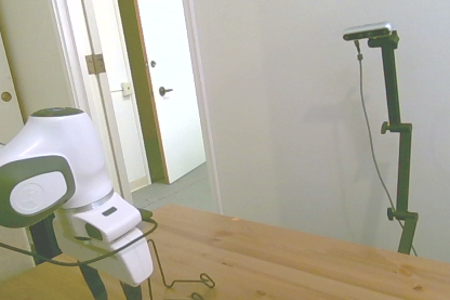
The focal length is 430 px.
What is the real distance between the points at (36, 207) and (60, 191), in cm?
3.4
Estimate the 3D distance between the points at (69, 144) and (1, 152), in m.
0.080
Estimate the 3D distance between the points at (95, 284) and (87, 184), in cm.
21.7
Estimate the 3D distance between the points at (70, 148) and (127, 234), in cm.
14.1
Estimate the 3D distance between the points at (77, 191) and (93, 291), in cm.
23.2
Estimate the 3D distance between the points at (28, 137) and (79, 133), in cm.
6.2
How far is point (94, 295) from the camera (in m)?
0.718
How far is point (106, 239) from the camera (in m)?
0.573
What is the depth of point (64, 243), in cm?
69.6
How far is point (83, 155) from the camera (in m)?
0.574
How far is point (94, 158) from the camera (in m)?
0.588
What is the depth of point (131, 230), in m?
0.598
